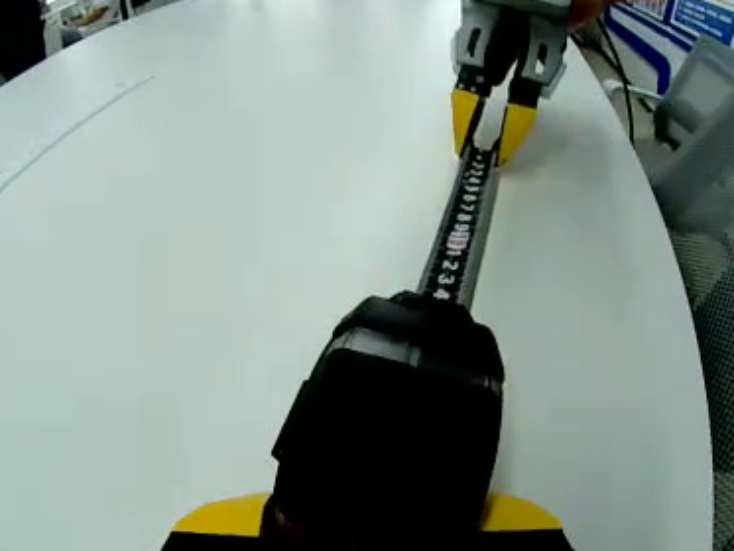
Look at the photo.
Q1. What's the distance to the spot at (681, 182) from the camera position? Tell me briefly.
A1. I'd say 27.8 cm.

Q2. Tell me the distance from the camera to the spot at (134, 99). Tell me briefly.
A2. That's 40.4 cm.

Q3. Can you tell if the case at (390, 447) is closer to the camera than the spot at (321, 36)? True or false?
A3. True

Q4. Of the spot at (262, 225) and the spot at (388, 87), is the latter farther from the camera? True or false?
A4. True

